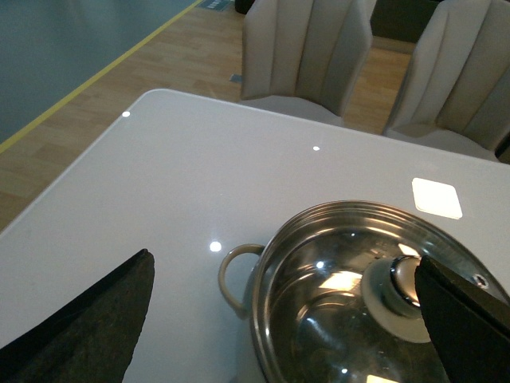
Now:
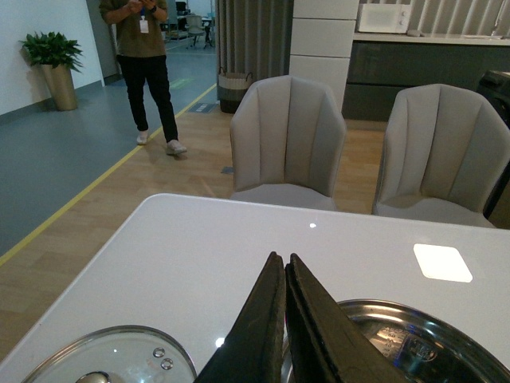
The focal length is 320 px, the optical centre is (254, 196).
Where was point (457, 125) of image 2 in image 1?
[497, 50]
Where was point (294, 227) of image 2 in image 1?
[299, 138]
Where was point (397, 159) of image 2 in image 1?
[419, 83]
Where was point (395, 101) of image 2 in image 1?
[433, 14]
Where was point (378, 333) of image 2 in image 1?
[370, 247]
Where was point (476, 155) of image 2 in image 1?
[507, 88]
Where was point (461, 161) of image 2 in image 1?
[489, 93]
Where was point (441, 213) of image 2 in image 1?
[452, 147]
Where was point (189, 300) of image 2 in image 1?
[184, 197]
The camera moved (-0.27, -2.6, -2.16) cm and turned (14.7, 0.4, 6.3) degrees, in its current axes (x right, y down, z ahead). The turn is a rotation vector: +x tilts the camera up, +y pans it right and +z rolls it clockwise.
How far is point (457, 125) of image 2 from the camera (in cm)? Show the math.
In image 1: (497, 50)
Lens distortion: small
With the camera's turn undone = (497, 50) rotated by (-14.7, -0.4, -6.3) degrees = (461, 118)
Shift in y = 118 − 125 = -7 px, too small to triangulate
Estimated depth ≈ 124.4 cm
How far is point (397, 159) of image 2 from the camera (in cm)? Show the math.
In image 1: (419, 83)
Lens distortion: small
With the camera's turn undone = (419, 83) rotated by (-14.7, -0.4, -6.3) degrees = (398, 154)
Shift in y = 154 − 159 = -5 px, too small to triangulate
Estimated depth ≈ 128.7 cm
